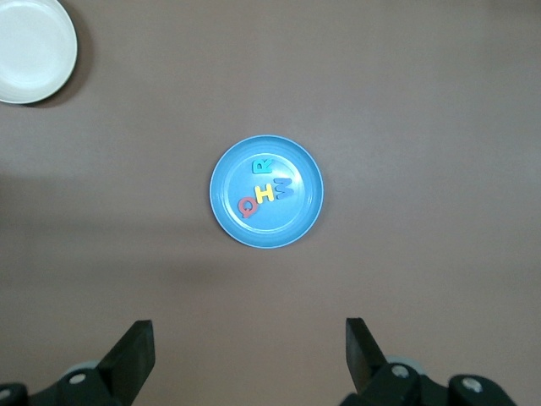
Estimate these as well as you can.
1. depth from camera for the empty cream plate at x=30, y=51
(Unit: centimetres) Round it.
56 cm
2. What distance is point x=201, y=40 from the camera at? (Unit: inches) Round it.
23 in
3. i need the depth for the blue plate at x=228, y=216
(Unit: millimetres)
582 mm
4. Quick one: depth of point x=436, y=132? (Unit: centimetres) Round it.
60 cm
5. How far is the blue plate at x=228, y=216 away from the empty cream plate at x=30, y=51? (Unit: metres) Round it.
0.45 m
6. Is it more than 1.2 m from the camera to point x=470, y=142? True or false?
False
